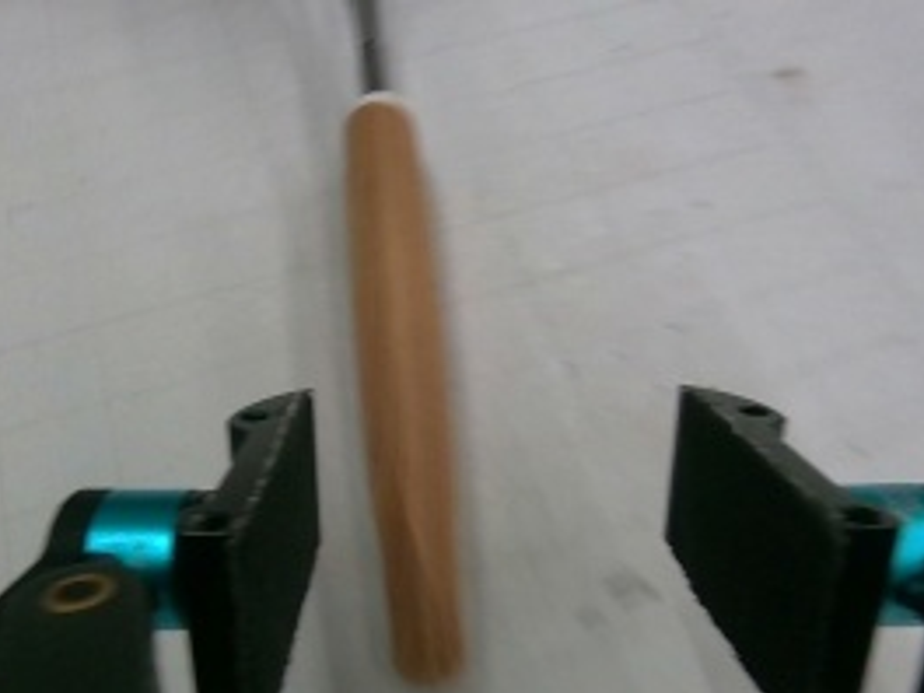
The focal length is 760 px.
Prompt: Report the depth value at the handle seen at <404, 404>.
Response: Approximately 0.138 m

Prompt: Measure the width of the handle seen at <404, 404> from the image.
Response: Approximately 0.016 m

